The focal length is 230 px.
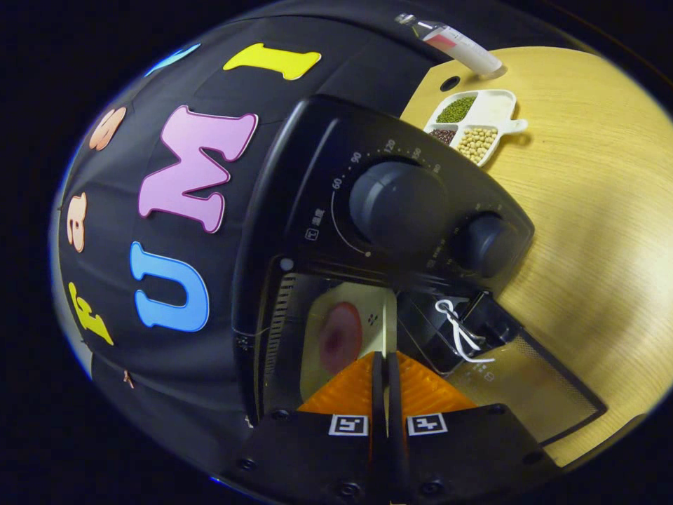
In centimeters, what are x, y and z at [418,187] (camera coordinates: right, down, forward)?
(2.8, -2.7, 7.4)

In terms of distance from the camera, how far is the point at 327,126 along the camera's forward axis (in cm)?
6.8

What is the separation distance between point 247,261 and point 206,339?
2.609ft

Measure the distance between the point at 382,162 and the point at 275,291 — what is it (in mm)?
73

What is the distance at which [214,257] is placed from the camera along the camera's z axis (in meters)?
0.610

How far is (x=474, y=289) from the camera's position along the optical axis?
13.5cm

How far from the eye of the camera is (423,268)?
11.0 centimetres

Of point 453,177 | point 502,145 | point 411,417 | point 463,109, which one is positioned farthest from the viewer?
point 463,109

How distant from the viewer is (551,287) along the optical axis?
115 mm

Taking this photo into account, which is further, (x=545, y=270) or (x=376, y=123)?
(x=545, y=270)

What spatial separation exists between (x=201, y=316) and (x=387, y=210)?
2.577 feet

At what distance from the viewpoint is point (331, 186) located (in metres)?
0.079

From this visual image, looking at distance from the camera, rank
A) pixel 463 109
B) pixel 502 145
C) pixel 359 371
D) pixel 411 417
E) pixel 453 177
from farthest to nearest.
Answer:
1. pixel 463 109
2. pixel 502 145
3. pixel 359 371
4. pixel 453 177
5. pixel 411 417

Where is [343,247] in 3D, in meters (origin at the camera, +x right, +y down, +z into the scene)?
(0.003, -0.002, 0.092)

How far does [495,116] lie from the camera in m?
0.176

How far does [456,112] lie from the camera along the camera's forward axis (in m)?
0.245

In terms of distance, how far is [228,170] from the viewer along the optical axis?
21.23 inches

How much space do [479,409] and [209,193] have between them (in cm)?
69.0

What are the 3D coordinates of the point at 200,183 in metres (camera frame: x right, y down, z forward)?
(-0.390, -0.218, 0.531)

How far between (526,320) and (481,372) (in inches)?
2.78

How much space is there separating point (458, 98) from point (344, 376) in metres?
0.425

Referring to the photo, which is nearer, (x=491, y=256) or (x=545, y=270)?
(x=491, y=256)
